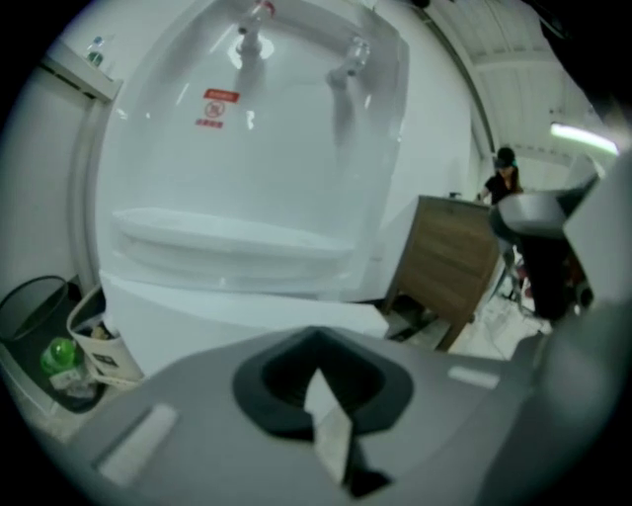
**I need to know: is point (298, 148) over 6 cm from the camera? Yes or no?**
Yes

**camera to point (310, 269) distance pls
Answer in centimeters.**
~14.8 cm

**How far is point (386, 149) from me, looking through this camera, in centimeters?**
~14.8 cm

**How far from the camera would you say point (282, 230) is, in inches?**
~5.8 in

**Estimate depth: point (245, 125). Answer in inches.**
~4.2 in

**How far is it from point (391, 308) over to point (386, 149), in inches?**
~36.8 in

